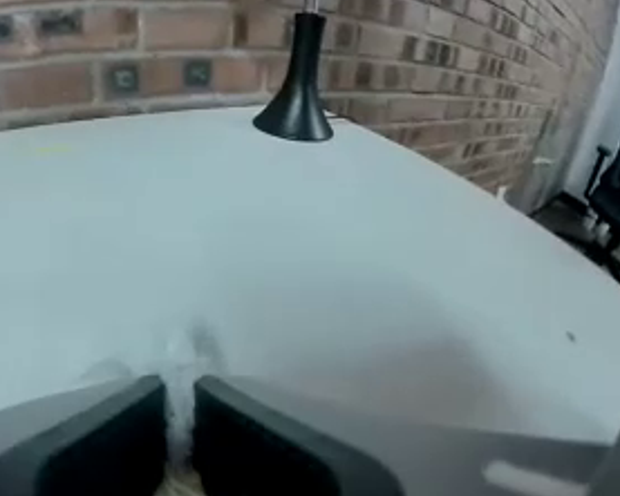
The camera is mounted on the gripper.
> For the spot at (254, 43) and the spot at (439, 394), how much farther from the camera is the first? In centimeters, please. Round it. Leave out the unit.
25
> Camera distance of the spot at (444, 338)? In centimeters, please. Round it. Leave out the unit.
19
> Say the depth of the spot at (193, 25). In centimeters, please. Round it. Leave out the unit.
34
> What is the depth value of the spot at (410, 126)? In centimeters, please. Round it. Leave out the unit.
77
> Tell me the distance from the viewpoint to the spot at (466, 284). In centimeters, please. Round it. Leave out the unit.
23
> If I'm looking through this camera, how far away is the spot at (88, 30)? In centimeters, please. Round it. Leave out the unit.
26
